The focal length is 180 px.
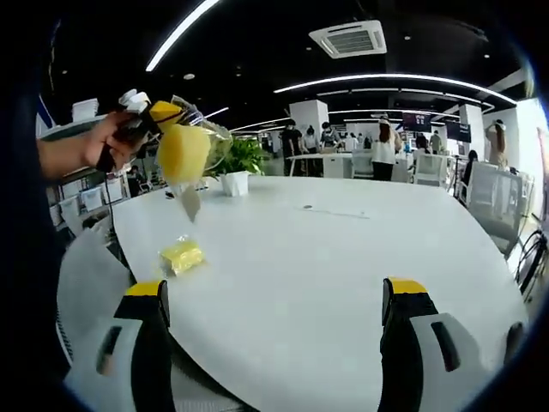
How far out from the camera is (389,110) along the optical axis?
4.977m

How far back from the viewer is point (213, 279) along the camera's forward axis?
328mm

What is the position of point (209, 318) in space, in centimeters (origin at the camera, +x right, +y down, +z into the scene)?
(-10.5, 18.5, 23.1)

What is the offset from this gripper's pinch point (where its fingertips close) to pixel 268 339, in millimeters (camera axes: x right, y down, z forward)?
(-22, 131, 66)

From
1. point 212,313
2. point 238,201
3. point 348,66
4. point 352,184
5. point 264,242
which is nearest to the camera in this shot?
point 212,313

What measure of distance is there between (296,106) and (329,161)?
3428 mm

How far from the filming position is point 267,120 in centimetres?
579.5

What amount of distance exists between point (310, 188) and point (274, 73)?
3.628 meters

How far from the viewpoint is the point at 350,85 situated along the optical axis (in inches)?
154.18

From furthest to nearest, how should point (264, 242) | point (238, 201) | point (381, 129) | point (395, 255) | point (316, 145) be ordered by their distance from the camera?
point (316, 145) → point (381, 129) → point (238, 201) → point (264, 242) → point (395, 255)

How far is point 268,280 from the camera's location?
32.0cm

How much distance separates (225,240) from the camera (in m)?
0.486

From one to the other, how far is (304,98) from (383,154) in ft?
13.127

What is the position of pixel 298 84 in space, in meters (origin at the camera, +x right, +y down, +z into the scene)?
(0.560, -2.842, 3.676)

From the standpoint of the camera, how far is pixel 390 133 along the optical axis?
6.871 ft

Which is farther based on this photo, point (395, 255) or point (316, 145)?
point (316, 145)

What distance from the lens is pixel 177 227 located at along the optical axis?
607 mm

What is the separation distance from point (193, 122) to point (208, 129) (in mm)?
24

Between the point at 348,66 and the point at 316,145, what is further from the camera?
the point at 316,145

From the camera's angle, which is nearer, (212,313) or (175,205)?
(212,313)

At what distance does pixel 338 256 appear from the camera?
0.365m

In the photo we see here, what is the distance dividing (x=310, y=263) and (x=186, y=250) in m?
0.277

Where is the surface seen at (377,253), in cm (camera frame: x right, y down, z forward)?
(22.5, 11.4, 34.6)

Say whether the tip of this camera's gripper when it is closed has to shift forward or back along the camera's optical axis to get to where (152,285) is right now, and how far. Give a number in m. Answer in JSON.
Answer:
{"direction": "back", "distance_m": 0.043}

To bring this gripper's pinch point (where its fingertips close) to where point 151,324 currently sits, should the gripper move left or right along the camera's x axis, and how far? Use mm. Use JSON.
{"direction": "left", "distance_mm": 71}

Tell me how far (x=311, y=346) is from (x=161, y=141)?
338 millimetres

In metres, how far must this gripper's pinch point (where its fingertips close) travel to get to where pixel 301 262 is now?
0.251
